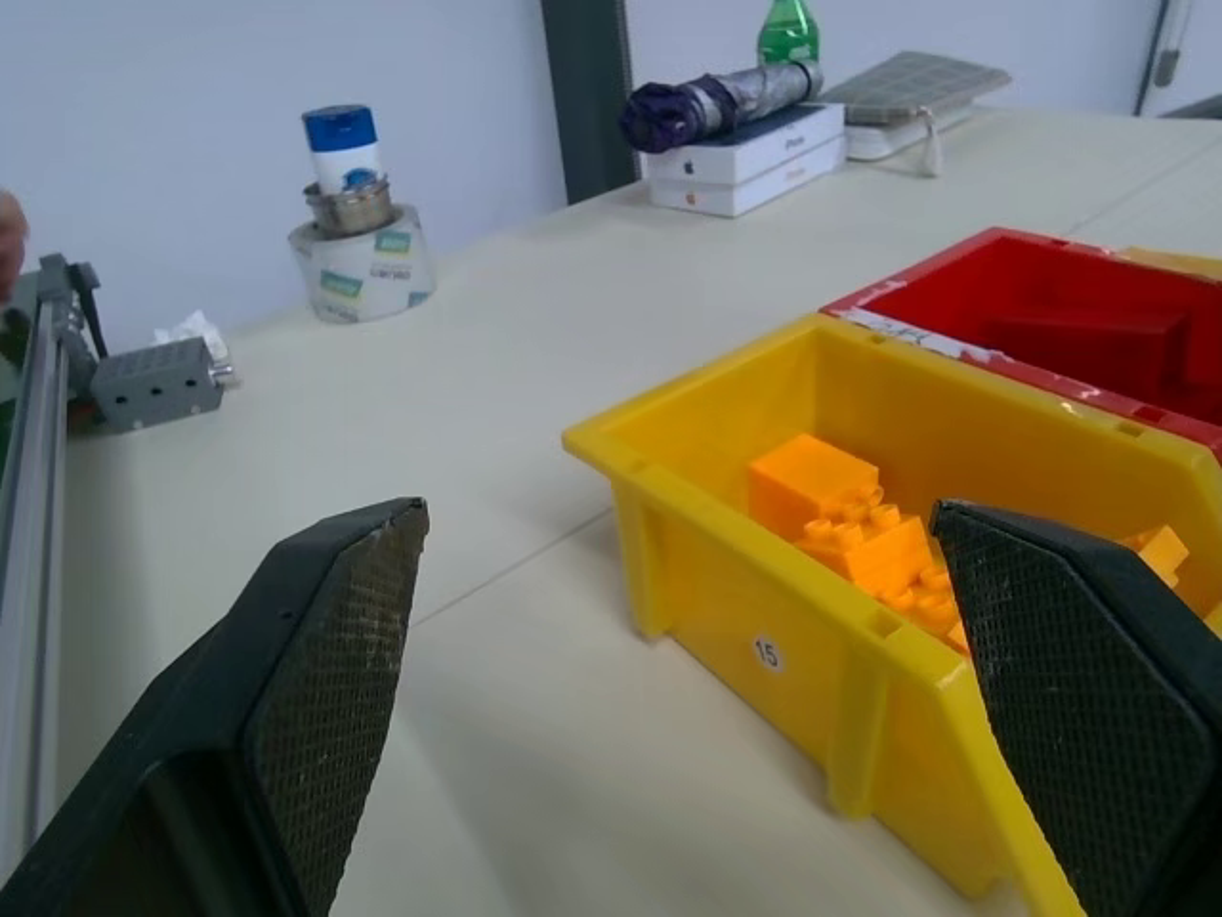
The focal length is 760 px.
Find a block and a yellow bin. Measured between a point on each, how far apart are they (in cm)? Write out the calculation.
Block: pixel (808, 478), depth ≈ 27.8 cm
Yellow bin: pixel (881, 702), depth ≈ 17.1 cm
Difference across the image ≈ 5.0 cm
Depth difference = 27.8 − 17.1 = 10.7 cm
Distance = √(difference across the image² + depth difference²) = √(5.0² + 10.7²) = 11.8 cm
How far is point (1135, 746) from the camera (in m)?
0.063
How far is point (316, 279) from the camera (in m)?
0.541
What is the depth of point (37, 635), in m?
0.222
